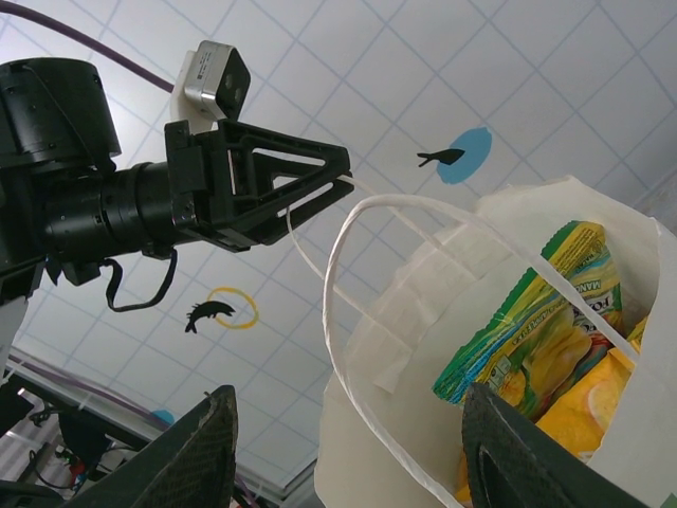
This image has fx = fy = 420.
| the white handle at <544, 269> distance along gripper axis | 13.5 cm |
| sideways offset of the white handle at <544, 269> from fingertips | 10.9 cm to the right |
